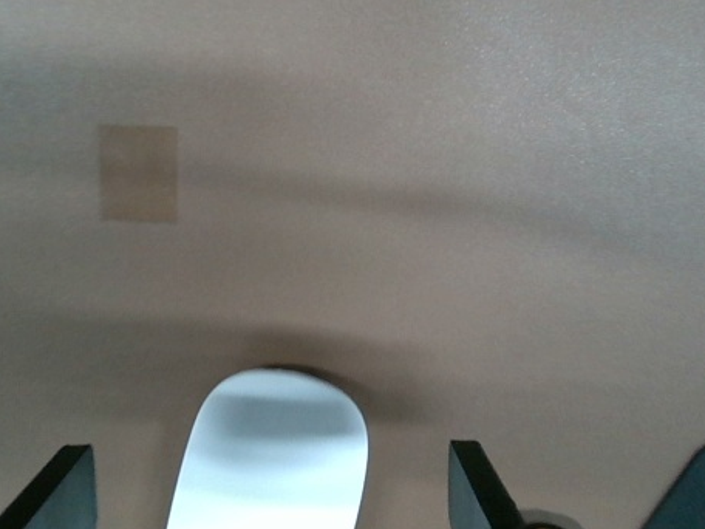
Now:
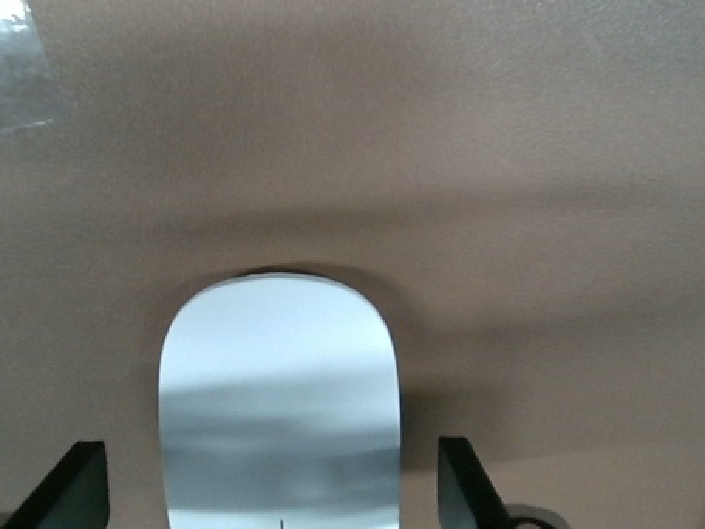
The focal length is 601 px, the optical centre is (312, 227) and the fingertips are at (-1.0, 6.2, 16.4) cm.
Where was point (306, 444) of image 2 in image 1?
[286, 500]
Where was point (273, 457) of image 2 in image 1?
[259, 509]
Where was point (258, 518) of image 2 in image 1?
out of view
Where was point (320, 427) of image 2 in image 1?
[300, 489]
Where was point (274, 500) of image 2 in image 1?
out of view
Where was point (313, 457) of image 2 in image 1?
[288, 512]
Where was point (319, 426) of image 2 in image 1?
[299, 487]
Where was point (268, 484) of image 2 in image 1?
out of view
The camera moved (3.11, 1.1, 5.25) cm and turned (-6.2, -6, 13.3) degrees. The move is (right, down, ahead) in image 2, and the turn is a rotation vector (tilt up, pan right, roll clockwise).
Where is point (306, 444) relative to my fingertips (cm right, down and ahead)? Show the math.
Same point in image 1: (286, 500)
Lens distortion: small
Without the rotation = (286, 500) rotated by (6.2, 6, -13.3) degrees = (402, 418)
Disparity in x = 402 - 306 = 96 px
Pixels from centre = 402 - 312 = 90 px
Depth = (focal length * move right - pixels from centre * move ahead) / disparity = (601 * 3.11 - 90 * 5.25) / 96 = (1869.11 - 472.5) / 96 = 1396.61 / 96 = 14.5 cm
Right of the camera = (x - centre x) * depth / focal length = (306 - 312) * 14.5 / 601 = -0.1 cm
Down from the camera = (y - centre y) * depth / focal length = (444 - 227) * 14.5 / 601 = 5.2 cm
From the fingertips = (right, down, depth) - fingertips = (-0.1, 5.2, 14.5) - (-1.0, 6.2, 16.4) = (0.9, -1.0, -1.9) cm
If I closed now, would that point be between the fingertips? maybe
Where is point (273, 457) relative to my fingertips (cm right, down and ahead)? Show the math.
Same point in image 1: (259, 509)
Lens distortion: small
Without the rotation = (259, 509) rotated by (6.2, 6, -13.3) degrees = (379, 431)
Disparity in x = 379 - 273 = 106 px
Pixels from centre = 379 - 312 = 67 px
Depth = (focal length * move right - pixels from centre * move ahead) / disparity = (601 * 3.11 - 67 * 5.25) / 106 = (1869.11 - 351.75) / 106 = 1517.36 / 106 = 14.3 cm
Right of the camera = (x - centre x) * depth / focal length = (273 - 312) * 14.3 / 601 = -0.9 cm
Down from the camera = (y - centre y) * depth / focal length = (457 - 227) * 14.3 / 601 = 5.5 cm
From the fingertips = (right, down, depth) - fingertips = (-0.9, 5.5, 14.3) - (-1.0, 6.2, 16.4) = (0.1, -0.7, -2.1) cm
If I closed now, would that point be between the fingertips? yes
